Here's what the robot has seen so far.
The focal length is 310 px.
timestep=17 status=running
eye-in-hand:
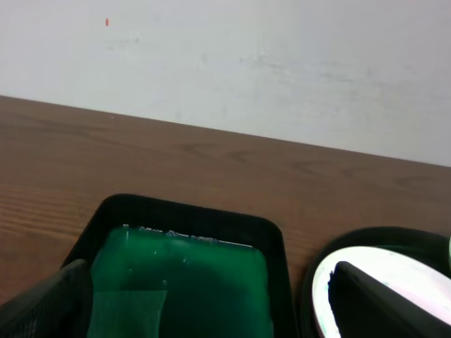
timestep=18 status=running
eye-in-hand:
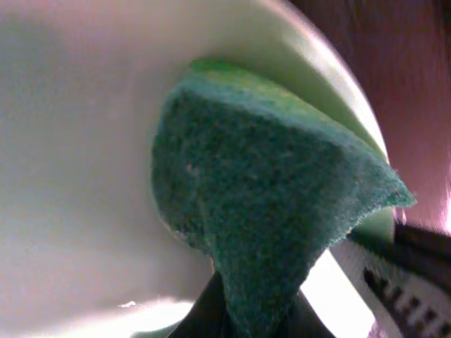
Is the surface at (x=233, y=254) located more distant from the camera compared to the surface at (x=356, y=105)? no
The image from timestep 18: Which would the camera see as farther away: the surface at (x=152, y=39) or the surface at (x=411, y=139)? the surface at (x=411, y=139)
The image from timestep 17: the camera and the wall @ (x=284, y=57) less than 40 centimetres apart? no
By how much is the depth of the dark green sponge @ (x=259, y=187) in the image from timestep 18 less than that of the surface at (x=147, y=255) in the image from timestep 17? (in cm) 23.2 centimetres
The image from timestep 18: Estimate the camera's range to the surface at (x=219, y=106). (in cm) 7.8 centimetres
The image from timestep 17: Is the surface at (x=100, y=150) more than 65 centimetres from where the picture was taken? no
